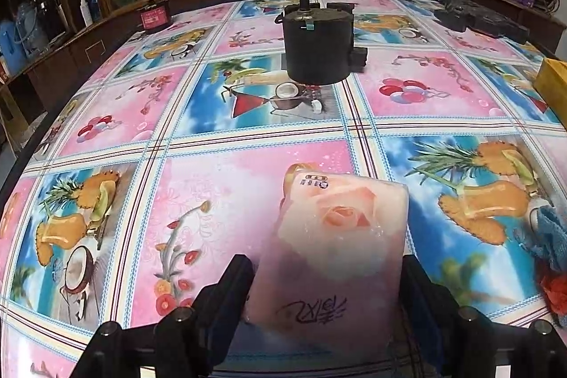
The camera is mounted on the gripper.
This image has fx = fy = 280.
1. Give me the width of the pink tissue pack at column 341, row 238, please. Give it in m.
Close to 0.053 meters.
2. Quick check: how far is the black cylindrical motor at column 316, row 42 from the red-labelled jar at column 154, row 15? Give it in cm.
It comes to 38.6 centimeters.
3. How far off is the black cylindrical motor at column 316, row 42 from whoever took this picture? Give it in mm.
Around 190 millimeters.
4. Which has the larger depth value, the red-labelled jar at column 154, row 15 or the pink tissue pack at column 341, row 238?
The red-labelled jar sits farther back.
